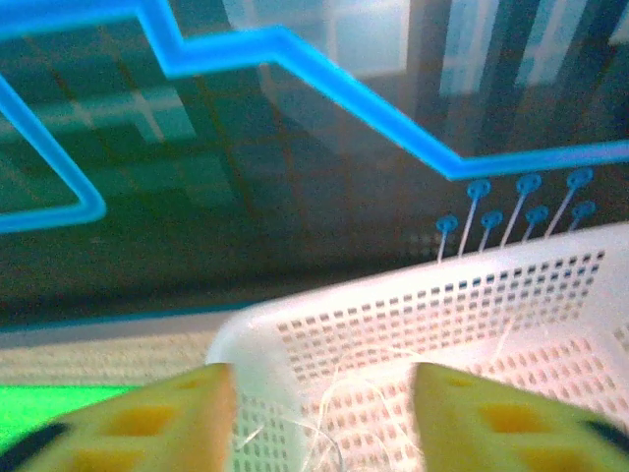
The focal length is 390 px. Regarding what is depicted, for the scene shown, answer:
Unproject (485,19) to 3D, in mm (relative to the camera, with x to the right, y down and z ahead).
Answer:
(84, -110, 190)

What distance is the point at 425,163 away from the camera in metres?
0.27

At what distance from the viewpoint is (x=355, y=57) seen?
0.670ft

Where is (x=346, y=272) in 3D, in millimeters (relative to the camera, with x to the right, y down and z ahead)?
(30, 32, 374)

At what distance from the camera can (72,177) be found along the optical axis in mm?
263

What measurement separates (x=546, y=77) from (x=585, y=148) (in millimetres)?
75

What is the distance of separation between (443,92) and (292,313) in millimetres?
173

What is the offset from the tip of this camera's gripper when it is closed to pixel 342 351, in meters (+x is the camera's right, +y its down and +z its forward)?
(0.020, 0.056, 0.219)

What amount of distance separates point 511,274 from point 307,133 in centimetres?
18.0

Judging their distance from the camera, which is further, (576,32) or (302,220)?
(302,220)

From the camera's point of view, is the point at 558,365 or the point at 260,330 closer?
the point at 260,330

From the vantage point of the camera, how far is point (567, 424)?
6.2 centimetres

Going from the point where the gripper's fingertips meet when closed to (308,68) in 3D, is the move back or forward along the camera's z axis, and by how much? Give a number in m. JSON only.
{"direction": "forward", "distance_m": 0.115}

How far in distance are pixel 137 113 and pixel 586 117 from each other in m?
0.28

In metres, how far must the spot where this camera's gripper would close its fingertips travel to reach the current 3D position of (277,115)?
0.18

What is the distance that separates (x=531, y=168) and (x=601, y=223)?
0.11m

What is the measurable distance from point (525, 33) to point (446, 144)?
74mm

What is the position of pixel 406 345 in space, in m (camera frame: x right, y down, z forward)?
(0.075, 0.088, 0.320)

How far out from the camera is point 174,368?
36.8cm

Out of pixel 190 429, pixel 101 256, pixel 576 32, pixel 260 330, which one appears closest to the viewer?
pixel 190 429

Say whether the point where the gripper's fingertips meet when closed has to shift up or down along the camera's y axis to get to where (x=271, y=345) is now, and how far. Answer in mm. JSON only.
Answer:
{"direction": "down", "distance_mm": 43}

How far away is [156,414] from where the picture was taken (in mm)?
71

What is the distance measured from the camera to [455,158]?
26.4 cm

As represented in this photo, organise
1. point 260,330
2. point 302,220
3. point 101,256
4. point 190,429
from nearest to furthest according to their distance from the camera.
point 190,429 → point 260,330 → point 302,220 → point 101,256

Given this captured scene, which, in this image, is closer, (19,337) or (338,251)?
(338,251)

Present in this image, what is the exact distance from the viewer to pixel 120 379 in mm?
369

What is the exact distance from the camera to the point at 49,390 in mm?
267
